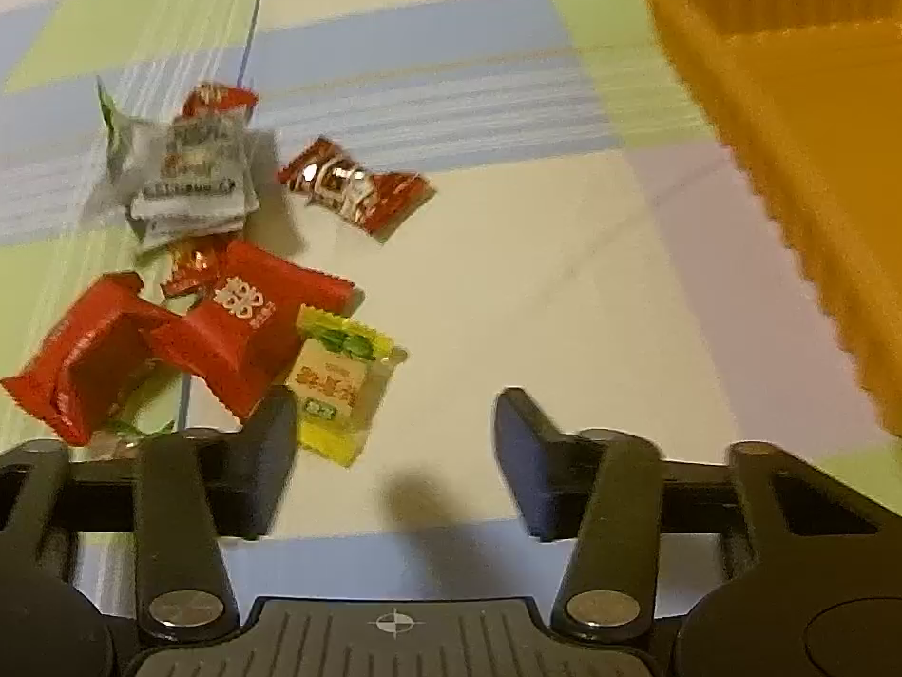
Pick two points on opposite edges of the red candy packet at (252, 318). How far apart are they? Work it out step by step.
Physical size ≈ 3.4 cm
Endpoints: (213, 285), (295, 355)
Size in pixels = √((295 − 213)² + (355 − 285)²) = 108 px
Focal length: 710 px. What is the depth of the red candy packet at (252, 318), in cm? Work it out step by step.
Depth = focal length × physical size ÷ size in pixels = 710 × 3.4 ÷ 108 = 22.4 cm
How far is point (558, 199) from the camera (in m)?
0.26
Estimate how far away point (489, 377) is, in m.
0.22
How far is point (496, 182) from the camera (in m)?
0.28
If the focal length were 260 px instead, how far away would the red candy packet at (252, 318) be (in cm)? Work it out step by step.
Depth = focal length × physical size ÷ size in pixels = 260 × 3.4 ÷ 108 = 8.2 cm
